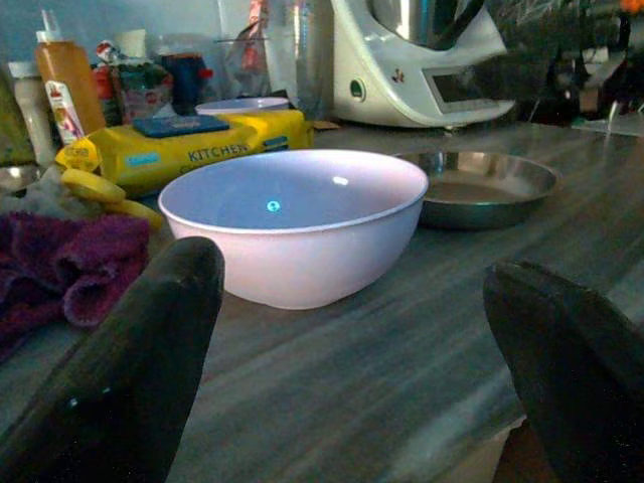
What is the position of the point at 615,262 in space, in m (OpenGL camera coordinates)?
(0.175, -0.014, -0.245)

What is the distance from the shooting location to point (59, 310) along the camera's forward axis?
0.212m

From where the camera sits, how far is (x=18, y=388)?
0.174 m

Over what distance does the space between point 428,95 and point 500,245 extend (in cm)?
40.2

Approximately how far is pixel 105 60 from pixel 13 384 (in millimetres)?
487

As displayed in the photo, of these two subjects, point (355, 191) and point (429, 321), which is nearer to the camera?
point (429, 321)

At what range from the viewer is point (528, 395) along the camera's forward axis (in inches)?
3.17

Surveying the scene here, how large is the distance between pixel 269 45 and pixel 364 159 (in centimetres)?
50.2

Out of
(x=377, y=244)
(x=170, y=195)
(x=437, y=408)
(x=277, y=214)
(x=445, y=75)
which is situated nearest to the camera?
(x=437, y=408)

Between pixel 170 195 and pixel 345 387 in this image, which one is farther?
pixel 170 195

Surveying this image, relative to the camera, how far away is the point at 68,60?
1.468ft

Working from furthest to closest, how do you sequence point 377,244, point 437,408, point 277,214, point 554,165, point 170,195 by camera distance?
point 554,165 → point 277,214 → point 170,195 → point 377,244 → point 437,408

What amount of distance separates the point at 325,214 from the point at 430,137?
1.216 feet

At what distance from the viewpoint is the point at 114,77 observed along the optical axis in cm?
51.6

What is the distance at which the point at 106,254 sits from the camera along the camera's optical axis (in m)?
0.229

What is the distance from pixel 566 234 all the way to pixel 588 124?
0.423 meters

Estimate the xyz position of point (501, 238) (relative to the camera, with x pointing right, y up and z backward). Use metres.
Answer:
(0.122, 0.000, -0.281)

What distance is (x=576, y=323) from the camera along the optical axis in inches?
2.66

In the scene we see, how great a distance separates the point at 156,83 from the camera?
0.545m

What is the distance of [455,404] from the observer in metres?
0.156

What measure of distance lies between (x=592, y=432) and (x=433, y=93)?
614 mm

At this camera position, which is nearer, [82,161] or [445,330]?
[445,330]

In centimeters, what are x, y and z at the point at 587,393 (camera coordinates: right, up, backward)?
(4.2, -2.5, -6.5)
